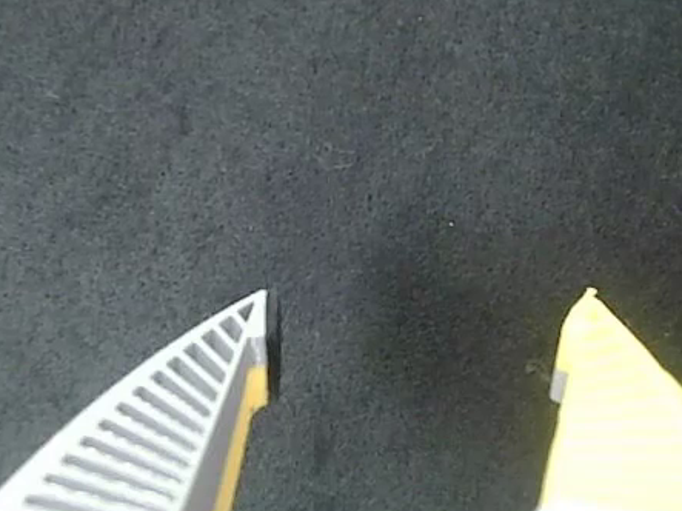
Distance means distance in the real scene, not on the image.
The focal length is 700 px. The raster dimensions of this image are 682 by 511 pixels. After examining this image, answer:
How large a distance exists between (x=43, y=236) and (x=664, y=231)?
0.145 m

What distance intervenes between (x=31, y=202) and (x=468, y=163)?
0.340ft

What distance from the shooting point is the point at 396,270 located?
0.166 metres

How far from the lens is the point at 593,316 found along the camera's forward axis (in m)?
0.122

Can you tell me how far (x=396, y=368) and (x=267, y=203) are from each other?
4.9 cm

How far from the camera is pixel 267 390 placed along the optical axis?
11.8 centimetres

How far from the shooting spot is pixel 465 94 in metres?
0.162

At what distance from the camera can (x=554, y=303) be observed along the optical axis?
16.7 centimetres

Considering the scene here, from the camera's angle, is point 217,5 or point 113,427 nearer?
point 113,427

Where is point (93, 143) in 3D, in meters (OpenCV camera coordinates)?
(-0.059, -0.026, 0.162)

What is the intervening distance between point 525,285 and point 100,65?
0.369 ft

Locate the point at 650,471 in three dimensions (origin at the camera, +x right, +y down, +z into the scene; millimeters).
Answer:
(37, 26, 88)

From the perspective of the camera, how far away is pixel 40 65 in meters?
0.161

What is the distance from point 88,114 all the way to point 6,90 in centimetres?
2.0

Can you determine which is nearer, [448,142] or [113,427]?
[113,427]

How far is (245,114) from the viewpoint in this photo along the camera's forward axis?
6.38 inches

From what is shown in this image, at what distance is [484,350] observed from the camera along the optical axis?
16.8 cm

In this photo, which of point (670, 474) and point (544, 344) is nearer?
point (670, 474)

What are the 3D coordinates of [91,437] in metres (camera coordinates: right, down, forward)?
(-0.032, 0.024, 0.092)

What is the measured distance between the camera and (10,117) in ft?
0.531

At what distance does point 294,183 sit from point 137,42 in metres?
0.050
